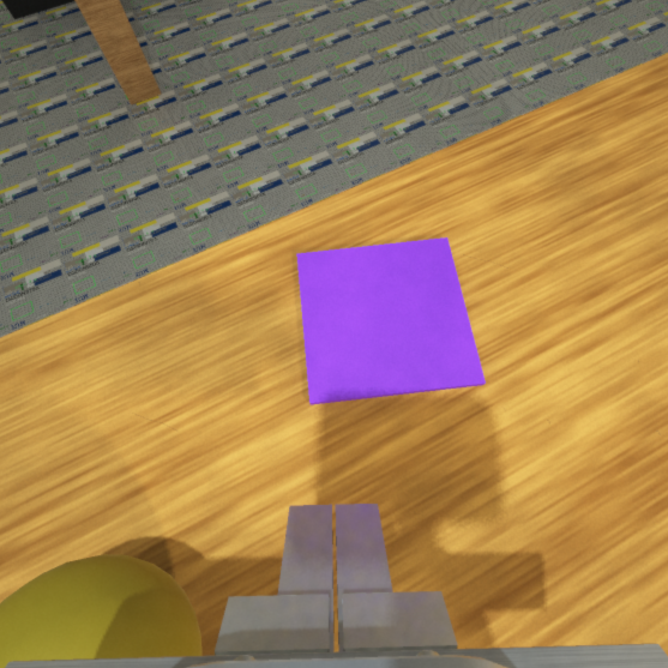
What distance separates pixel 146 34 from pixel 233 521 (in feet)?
6.40

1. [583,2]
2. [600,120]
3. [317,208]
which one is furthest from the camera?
[583,2]

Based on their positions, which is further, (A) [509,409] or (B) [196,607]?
(A) [509,409]

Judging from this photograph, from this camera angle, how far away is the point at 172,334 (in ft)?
0.70

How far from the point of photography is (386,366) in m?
0.20

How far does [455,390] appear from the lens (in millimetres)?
196

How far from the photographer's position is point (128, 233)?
119.2 centimetres

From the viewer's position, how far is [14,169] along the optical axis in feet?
4.27

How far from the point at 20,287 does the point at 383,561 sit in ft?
4.47

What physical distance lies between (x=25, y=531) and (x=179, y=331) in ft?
0.35

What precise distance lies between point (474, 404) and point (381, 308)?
6.5 centimetres

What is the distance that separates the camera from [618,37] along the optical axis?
4.799ft

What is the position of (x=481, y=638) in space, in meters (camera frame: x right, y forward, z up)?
(0.057, 0.158, -0.118)

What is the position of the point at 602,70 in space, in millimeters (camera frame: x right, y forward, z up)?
(923, 1400, 907)

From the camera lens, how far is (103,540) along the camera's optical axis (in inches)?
6.91

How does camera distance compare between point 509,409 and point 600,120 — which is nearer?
point 509,409

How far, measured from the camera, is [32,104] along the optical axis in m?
1.42

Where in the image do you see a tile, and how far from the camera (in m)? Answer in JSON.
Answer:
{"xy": [385, 322], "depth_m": 0.207}
